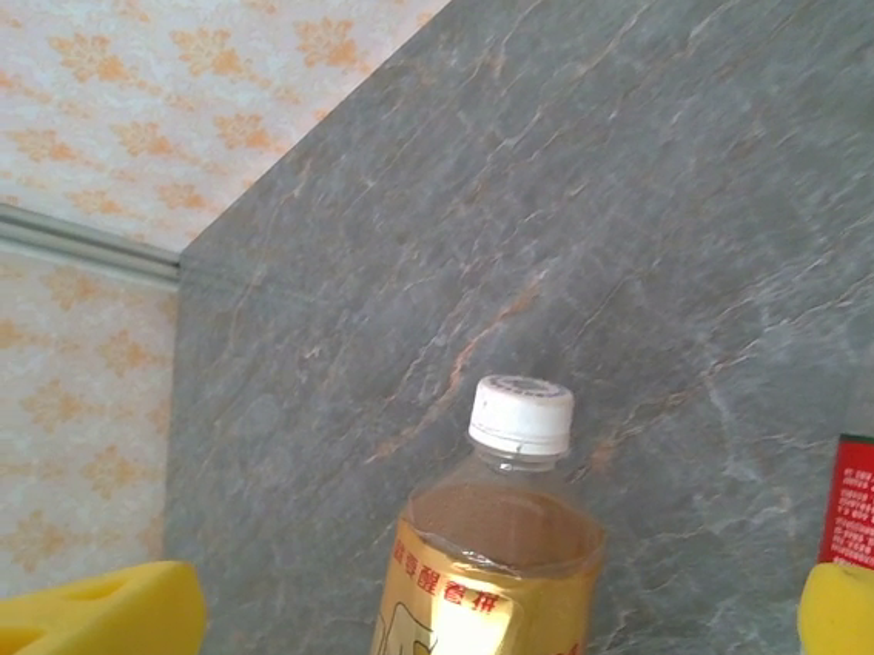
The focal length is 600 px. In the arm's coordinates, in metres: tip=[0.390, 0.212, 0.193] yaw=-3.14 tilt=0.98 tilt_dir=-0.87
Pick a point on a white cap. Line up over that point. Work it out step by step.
White cap: pixel (521, 415)
Where the gripper would land: (836, 546)
Offset right in the image ~ -0.055 m
Offset up in the image ~ 0.041 m
Image right, in the arm's axes = (cos(yaw), sin(yaw)) = (cos(-3.14), sin(-3.14)) = (-1.000, -0.002)
Image up, in the arm's axes = (-sin(yaw), cos(yaw)) = (0.002, -1.000)
Move = offset right * image right + offset up * image up = -0.055 * (-1.000, -0.002) + 0.041 * (0.002, -1.000) = (0.055, -0.041) m
Target = tip + move = (0.390, 0.212) + (0.055, -0.041) = (0.445, 0.171) m
Distance to move = sqrt(0.055**2 + (-0.041)**2) = 0.069 m
Lined up before the move (within 0.02 m)? 0.069 >= 0.02, so no
